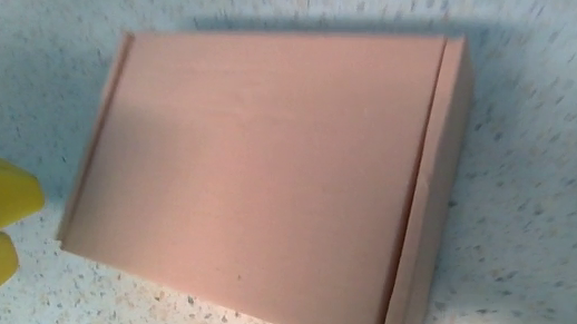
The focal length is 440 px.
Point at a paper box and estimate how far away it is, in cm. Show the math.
Pixel: (271, 178)
Edge pixels: (234, 309), (293, 33)
Span in the image = √((293 - 234)² + (309 - 33)²) = 282 px
Real span ≈ 10.1 cm
Depth = focal length × real span / span in the image = 440 × 10.1 / 282 = 15.8 cm
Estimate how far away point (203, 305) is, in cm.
20.2
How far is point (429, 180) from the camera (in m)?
0.13
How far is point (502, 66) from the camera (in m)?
0.17
